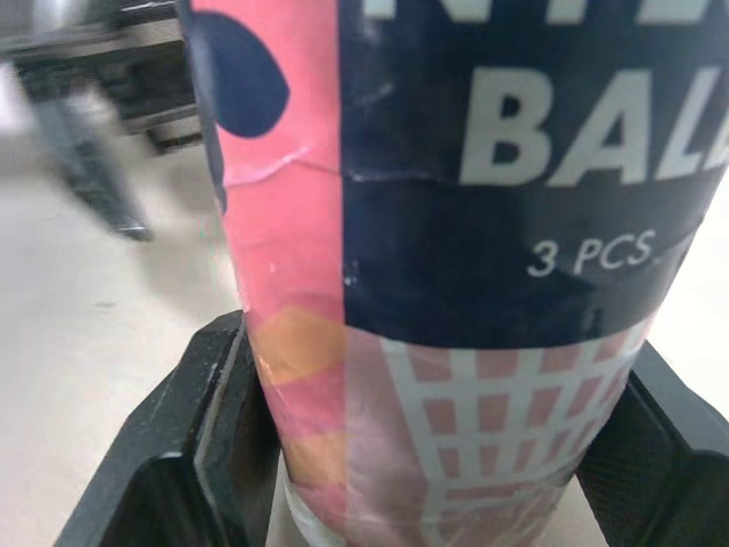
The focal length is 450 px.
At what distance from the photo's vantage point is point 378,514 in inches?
2.35

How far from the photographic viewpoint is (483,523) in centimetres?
6.1

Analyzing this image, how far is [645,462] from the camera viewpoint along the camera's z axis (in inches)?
2.36

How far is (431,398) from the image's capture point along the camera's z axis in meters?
0.052

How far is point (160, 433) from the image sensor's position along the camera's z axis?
5.6cm

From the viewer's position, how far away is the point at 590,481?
0.071 m

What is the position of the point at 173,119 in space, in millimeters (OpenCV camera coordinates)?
(-68, -54, 155)

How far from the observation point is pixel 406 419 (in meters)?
0.053

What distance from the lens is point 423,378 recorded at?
0.169 feet

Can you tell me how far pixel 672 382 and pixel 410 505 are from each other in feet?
0.136

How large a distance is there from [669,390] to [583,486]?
0.023 meters

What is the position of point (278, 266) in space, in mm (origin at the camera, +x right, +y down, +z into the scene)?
(-11, -1, 53)

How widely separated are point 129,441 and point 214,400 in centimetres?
1.1

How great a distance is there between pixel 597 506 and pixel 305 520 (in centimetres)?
4.6

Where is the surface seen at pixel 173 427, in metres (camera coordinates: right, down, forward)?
(-0.025, 0.020, 0.056)

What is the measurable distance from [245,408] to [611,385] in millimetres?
49

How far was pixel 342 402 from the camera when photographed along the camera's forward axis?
0.054 metres
